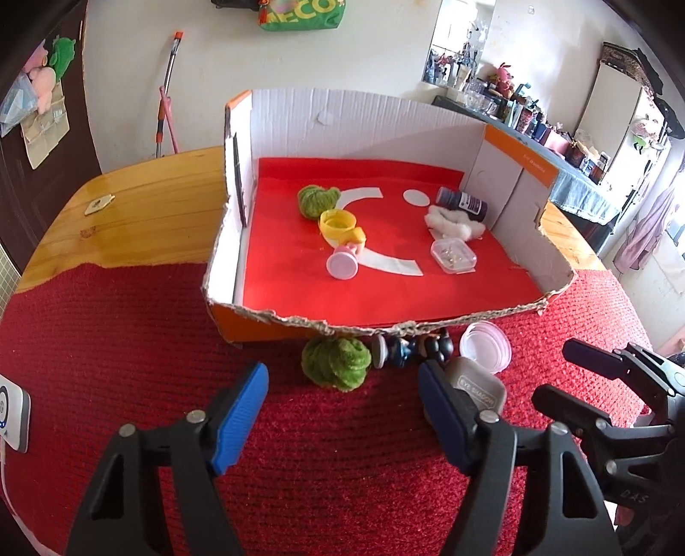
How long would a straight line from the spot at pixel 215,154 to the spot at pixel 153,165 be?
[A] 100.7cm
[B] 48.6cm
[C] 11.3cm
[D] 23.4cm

C

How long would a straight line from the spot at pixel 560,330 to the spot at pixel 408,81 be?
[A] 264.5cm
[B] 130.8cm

B

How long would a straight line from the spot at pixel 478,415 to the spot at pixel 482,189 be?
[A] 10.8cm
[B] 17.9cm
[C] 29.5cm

C

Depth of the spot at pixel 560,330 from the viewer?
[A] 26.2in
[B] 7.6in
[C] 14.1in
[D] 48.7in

B

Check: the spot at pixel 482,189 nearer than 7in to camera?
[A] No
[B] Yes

A

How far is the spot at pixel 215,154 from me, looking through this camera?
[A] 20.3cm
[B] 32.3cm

B

